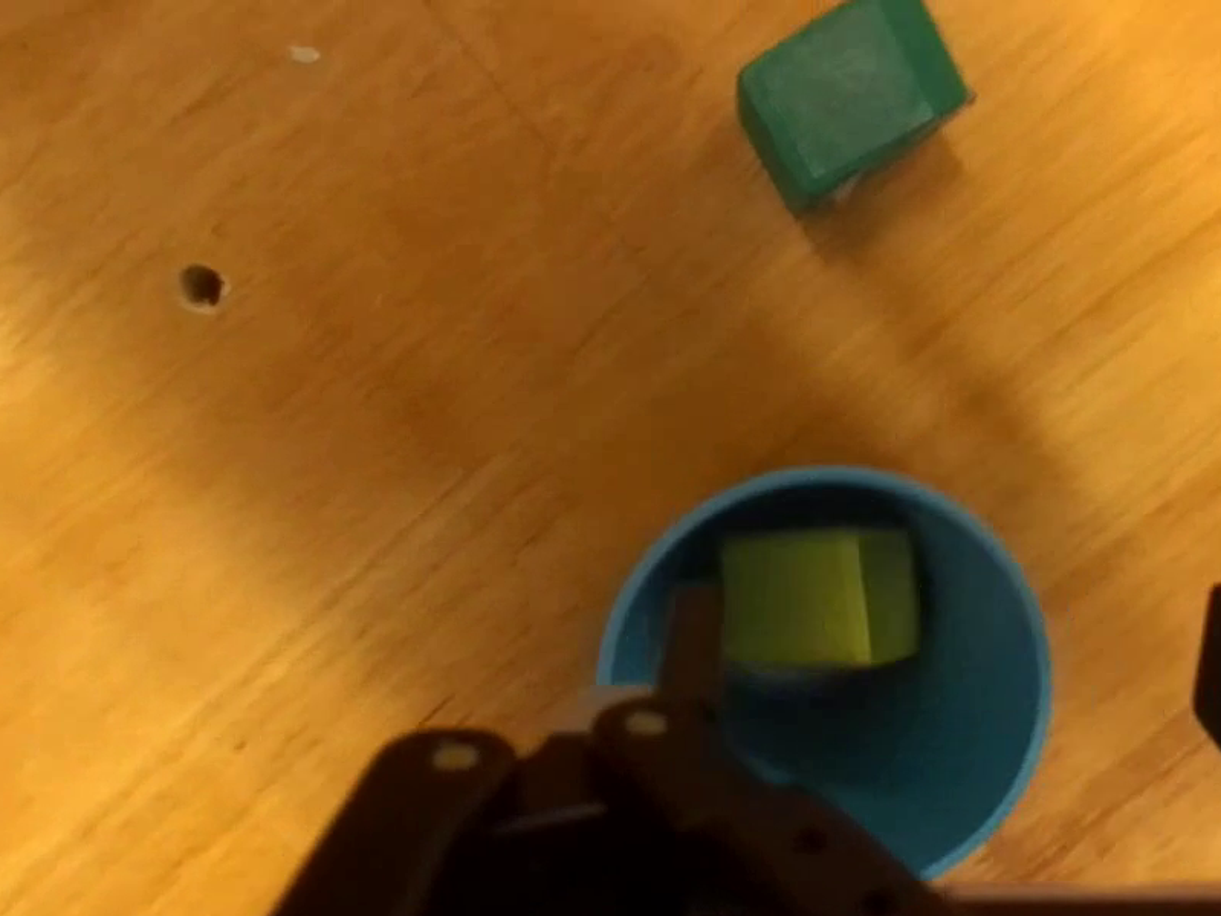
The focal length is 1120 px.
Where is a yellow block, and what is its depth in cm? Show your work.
Pixel: (796, 600)
Edges: (818, 528), (823, 673)
Span in the image = √((823 - 818)² + (673 - 528)²) = 145 px
Real span ≈ 2.9 cm
Depth = focal length · real span / span in the image = 1120 · 2.9 / 145 = 22.4 cm
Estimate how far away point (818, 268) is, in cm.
25.1
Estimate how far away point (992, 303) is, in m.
0.254
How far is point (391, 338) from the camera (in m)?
0.251
